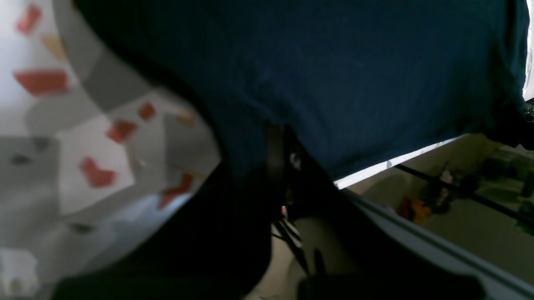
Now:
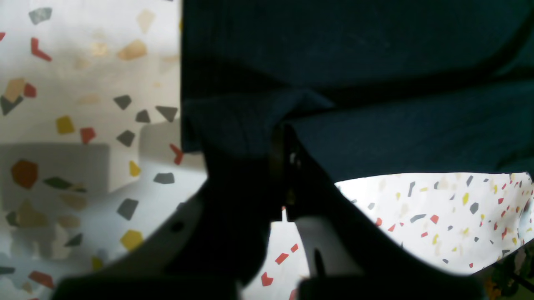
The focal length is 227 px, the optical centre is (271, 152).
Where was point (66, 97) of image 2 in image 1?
out of view
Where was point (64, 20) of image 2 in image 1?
out of view
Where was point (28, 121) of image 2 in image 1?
out of view
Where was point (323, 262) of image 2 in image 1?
on the gripper
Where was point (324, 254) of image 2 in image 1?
on the gripper
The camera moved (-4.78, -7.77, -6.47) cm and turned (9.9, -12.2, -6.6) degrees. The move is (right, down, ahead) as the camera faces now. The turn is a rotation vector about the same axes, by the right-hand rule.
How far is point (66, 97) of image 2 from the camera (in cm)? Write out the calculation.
Match in image 1: out of view, so can't triangulate
Depth by eye ≈ 10.5 cm
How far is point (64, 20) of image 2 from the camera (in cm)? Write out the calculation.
Match in image 1: out of view, so can't triangulate
Depth by eye ≈ 9.9 cm
